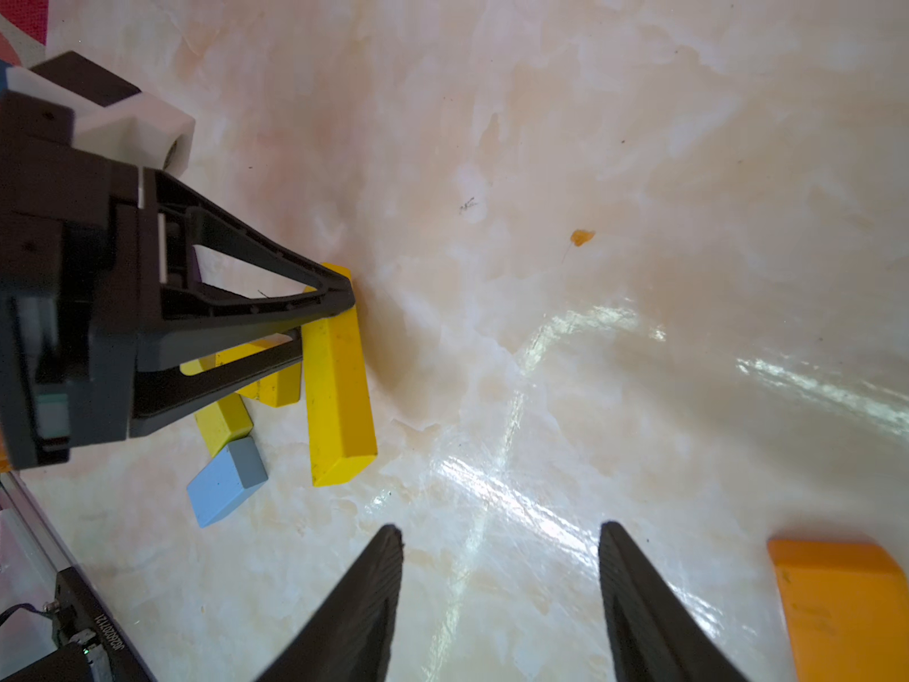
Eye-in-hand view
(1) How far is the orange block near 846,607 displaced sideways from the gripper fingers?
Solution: Right by 0.096m
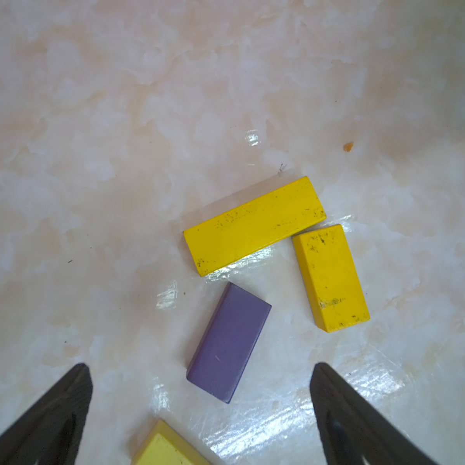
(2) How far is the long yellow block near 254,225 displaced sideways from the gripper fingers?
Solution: Right by 0.032m
